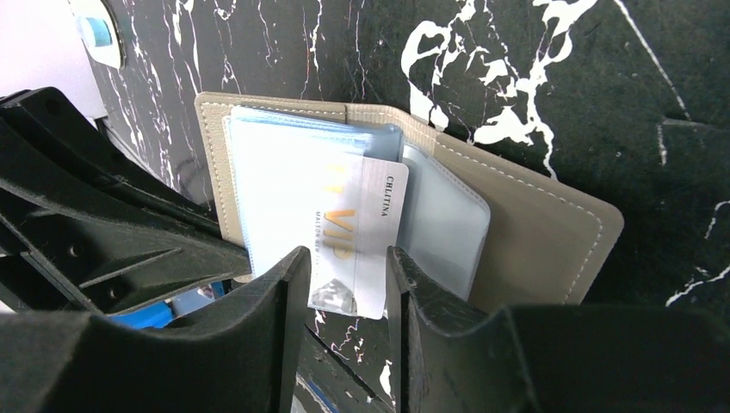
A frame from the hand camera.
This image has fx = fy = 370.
How far away from the viewer does the card holder at (556, 227) sit?
A. 107 millimeters
B. 258 millimeters
C. 166 millimeters
D. 69 millimeters
A
How far does the card holder at (556, 227) sit to either side of the jaws?
A. 62 millimeters to the left
B. 62 millimeters to the right
B
